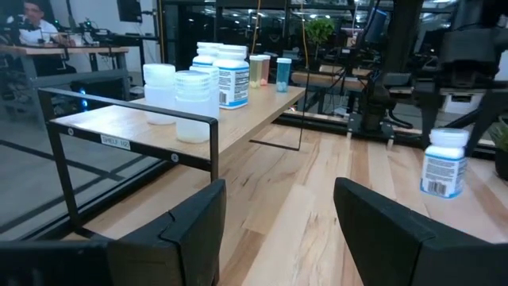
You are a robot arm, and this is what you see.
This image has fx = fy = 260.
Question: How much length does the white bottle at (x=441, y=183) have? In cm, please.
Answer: That's around 8.3 centimeters.

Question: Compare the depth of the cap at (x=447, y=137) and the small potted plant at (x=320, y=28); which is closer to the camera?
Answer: The cap.

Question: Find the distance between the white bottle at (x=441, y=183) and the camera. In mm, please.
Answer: Its depth is about 311 millimeters.

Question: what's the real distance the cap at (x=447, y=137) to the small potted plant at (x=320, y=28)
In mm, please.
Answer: approx 2343 millimeters

